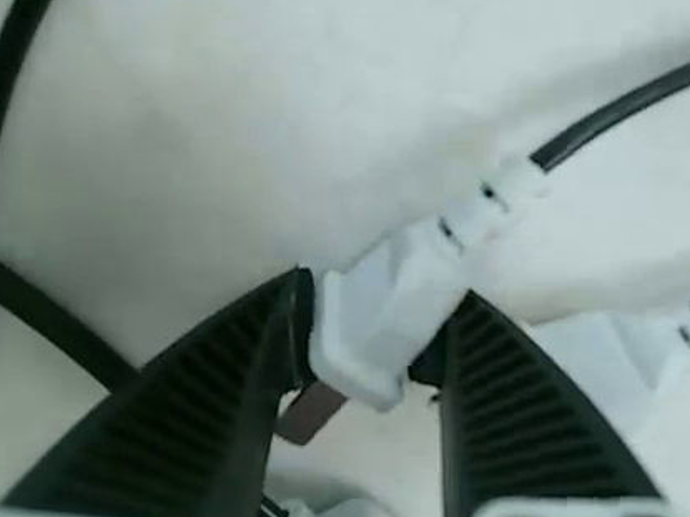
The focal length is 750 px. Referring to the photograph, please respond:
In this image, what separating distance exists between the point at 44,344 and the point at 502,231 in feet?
0.258

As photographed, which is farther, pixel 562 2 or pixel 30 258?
pixel 30 258

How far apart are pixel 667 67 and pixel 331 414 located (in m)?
0.078

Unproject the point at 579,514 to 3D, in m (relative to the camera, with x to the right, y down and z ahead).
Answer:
(0.023, 0.025, 0.076)

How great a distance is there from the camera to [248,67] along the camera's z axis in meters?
0.104

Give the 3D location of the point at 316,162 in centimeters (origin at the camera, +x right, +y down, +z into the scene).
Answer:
(-0.4, -1.4, 11.1)

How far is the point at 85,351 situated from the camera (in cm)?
12.8

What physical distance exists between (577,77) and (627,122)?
0.034 ft

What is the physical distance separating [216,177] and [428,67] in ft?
0.116

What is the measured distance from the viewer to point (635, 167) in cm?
10.9

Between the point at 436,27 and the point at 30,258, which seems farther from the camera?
the point at 30,258

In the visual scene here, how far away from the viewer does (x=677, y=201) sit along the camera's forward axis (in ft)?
0.364

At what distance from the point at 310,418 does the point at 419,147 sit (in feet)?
0.172

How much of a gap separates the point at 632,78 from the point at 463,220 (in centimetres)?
3.1

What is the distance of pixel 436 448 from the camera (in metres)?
0.137

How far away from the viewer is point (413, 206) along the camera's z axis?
0.372ft

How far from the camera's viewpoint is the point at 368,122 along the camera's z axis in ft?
0.351

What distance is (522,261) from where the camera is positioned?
0.117 metres

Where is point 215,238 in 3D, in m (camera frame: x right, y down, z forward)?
(-0.020, -0.003, 0.118)

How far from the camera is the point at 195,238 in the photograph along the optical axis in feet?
0.388
